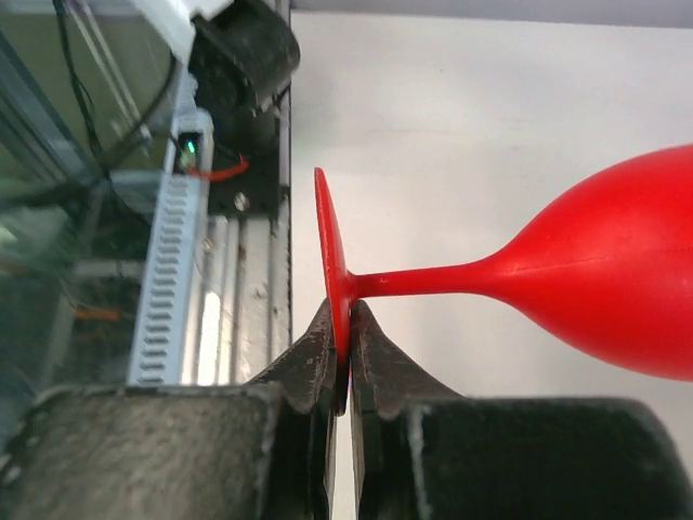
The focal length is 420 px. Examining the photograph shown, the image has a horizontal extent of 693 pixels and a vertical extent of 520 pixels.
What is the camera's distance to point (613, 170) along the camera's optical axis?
0.13 metres

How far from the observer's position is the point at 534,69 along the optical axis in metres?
0.57

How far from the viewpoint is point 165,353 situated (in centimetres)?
35.3

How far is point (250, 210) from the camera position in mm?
416

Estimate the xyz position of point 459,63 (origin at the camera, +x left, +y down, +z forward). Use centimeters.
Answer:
(-14.6, -26.2, 56.1)

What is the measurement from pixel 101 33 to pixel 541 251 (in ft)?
2.44

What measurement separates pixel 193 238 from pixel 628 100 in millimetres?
574

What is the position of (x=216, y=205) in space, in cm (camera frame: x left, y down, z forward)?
(13.2, -5.4, 41.7)

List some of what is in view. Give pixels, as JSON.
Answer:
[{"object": "red wine glass", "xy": [606, 294]}]

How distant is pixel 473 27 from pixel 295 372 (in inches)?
25.72

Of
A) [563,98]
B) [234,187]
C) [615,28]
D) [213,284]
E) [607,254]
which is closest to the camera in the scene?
[607,254]

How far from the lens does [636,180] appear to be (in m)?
0.12

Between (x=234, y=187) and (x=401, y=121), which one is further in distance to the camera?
(x=401, y=121)

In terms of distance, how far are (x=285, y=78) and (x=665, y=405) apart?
17.35 inches

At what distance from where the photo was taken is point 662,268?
0.11m

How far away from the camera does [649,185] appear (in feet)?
0.38

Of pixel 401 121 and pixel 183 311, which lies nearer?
pixel 183 311

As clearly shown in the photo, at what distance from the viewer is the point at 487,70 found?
1.831 feet
